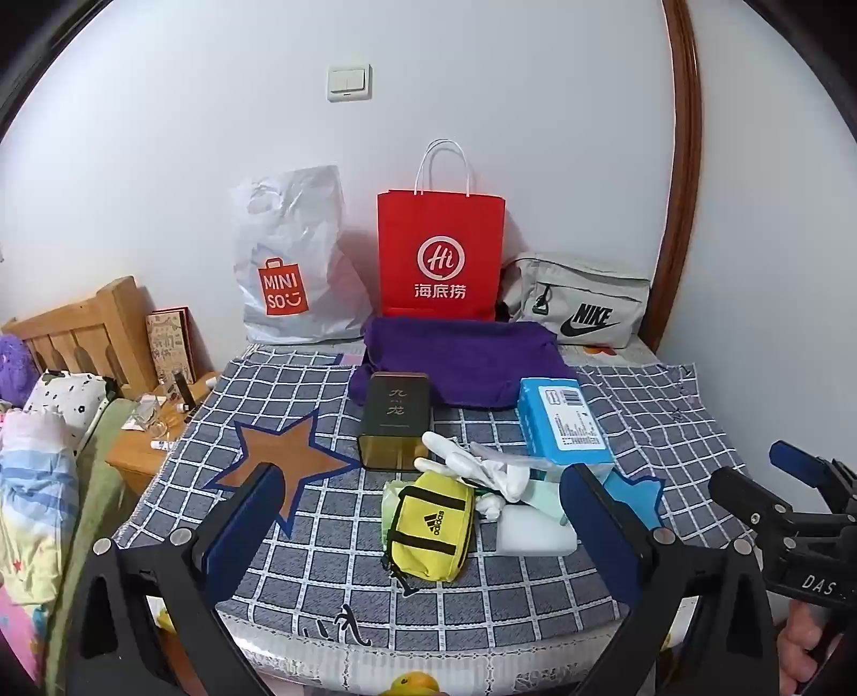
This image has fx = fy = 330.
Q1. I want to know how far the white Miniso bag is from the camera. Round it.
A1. Around 49 cm.

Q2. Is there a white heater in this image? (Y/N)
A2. N.

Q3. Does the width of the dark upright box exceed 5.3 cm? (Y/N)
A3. Y.

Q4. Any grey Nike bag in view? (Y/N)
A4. Y.

